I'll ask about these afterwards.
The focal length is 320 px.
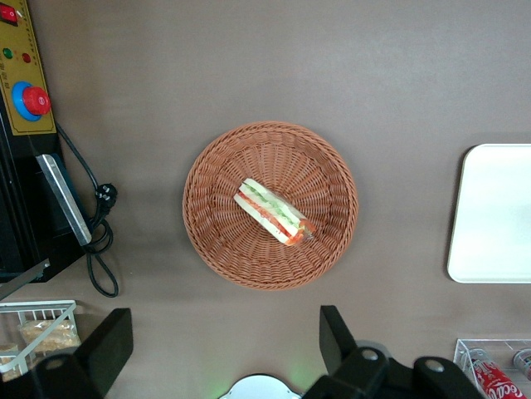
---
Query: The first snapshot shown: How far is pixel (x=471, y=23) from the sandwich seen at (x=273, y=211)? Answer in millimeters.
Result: 438 millimeters.
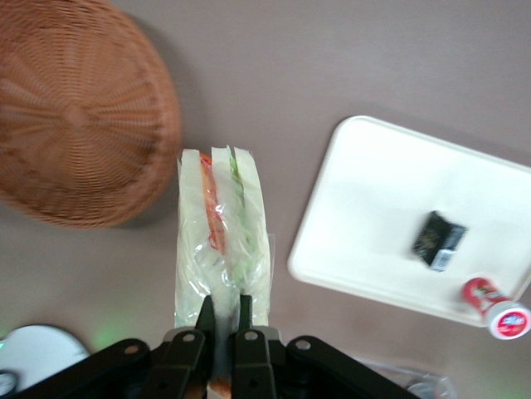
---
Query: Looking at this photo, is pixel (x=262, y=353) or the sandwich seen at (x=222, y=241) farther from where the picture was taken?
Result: The sandwich seen at (x=222, y=241).
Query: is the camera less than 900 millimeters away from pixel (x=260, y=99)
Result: Yep.
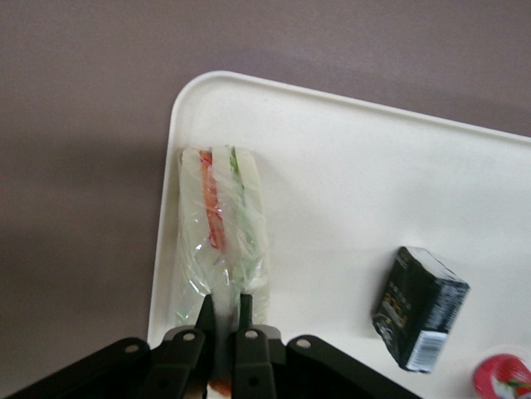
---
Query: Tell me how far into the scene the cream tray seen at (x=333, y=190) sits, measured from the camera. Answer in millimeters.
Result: 238 millimeters.
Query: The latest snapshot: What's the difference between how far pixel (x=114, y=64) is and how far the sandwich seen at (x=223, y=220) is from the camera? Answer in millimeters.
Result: 52 millimeters.
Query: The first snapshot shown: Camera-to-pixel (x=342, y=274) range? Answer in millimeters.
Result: 630 millimeters.
